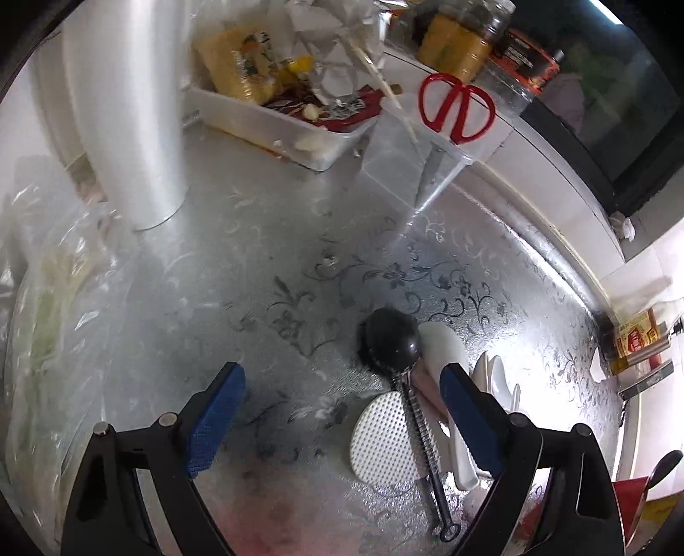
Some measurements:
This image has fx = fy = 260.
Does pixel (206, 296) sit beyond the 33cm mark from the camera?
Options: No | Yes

No

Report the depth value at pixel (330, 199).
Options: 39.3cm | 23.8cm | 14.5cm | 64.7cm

23.8cm

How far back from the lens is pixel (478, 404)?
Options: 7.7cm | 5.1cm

7.7cm

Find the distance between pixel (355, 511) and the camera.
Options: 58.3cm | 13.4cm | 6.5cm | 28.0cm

13.4cm

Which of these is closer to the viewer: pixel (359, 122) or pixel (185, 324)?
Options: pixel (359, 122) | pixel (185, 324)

pixel (185, 324)

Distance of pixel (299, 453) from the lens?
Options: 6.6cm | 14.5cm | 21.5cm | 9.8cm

14.5cm

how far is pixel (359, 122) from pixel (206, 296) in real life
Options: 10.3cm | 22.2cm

22.2cm

